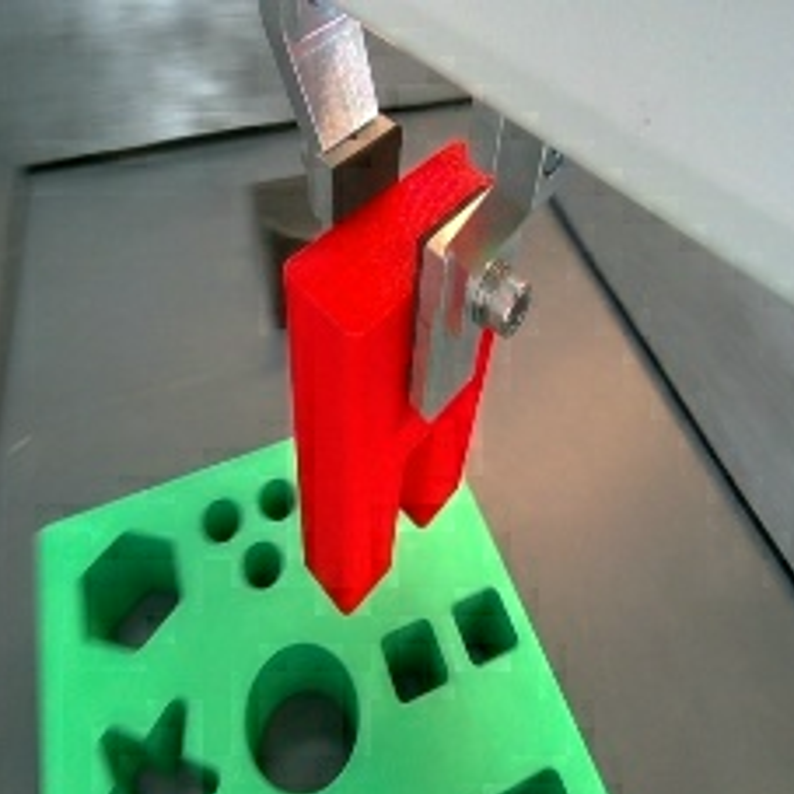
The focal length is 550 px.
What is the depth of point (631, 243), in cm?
47.1
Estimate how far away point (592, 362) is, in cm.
43.7
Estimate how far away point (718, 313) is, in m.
0.41
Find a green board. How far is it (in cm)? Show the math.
Position in the image: (183, 620)
Opposite edges: (43, 669), (547, 669)
Apparent size = 547 - 43 = 504 px
Actual size: about 24.1 cm
Depth = focal length * actual size / apparent size = 550 * 24.1 / 504 = 26.3 cm
